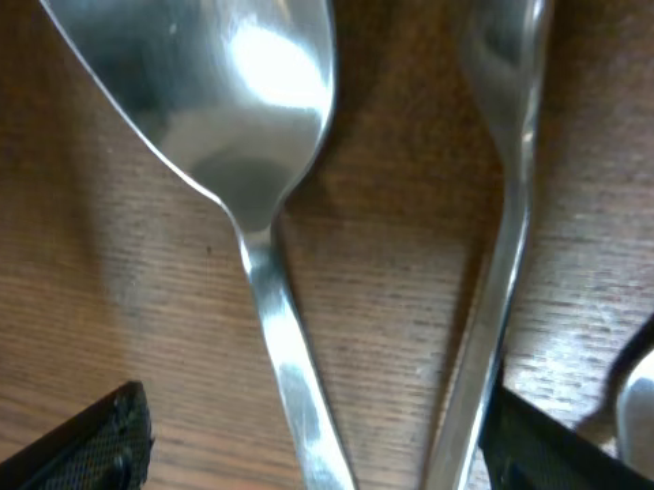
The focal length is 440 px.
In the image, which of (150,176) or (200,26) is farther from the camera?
(150,176)

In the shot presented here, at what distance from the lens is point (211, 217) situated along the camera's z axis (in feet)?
0.30

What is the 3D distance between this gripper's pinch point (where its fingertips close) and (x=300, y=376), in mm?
9

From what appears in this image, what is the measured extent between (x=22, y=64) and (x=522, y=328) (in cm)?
11.1

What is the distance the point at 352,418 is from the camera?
0.354ft

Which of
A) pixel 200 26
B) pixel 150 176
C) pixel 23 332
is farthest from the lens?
pixel 23 332

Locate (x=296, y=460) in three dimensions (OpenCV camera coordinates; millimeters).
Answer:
(-8, 58, 119)

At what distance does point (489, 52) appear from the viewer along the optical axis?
0.225 feet

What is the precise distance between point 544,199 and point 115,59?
2.98 inches

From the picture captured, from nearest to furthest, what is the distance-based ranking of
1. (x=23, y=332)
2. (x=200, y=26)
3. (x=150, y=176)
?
(x=200, y=26)
(x=150, y=176)
(x=23, y=332)

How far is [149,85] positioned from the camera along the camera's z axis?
0.236 ft

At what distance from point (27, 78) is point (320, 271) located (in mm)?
70

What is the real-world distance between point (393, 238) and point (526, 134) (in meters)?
0.03

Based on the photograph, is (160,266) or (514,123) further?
(160,266)

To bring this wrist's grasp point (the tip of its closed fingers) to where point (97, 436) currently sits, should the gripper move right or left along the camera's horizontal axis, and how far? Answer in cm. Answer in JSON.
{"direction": "left", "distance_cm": 3.5}

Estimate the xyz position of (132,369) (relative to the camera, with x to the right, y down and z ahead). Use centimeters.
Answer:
(-5.1, 3.3, 11.5)

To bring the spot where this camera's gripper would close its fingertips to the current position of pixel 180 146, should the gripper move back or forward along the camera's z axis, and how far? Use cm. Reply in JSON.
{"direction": "back", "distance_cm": 1.8}

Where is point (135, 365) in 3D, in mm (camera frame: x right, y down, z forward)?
(-50, 32, 114)

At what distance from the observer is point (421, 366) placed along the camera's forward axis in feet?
0.32

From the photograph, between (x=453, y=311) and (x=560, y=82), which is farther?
(x=453, y=311)

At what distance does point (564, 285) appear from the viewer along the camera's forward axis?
3.29 inches

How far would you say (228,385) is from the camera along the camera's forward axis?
0.11m

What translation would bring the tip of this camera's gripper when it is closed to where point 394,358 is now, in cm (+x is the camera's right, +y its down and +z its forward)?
(1.9, -0.9, 0.3)

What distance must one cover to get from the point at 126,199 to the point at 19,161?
1.00 inches

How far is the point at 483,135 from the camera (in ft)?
0.24

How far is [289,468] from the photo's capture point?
0.395ft
